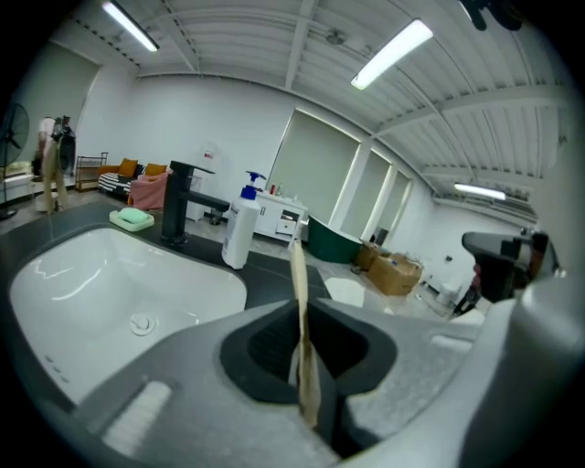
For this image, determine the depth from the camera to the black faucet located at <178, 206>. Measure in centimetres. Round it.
23
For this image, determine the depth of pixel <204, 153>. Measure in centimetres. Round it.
169
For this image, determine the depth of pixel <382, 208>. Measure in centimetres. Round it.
291
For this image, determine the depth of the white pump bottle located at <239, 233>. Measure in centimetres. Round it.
23
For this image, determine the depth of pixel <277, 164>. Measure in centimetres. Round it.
233
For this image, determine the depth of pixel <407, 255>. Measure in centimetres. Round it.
208
